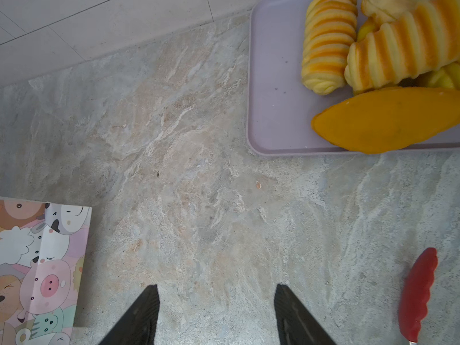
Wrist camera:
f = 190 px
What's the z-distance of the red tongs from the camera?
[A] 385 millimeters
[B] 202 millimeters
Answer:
B
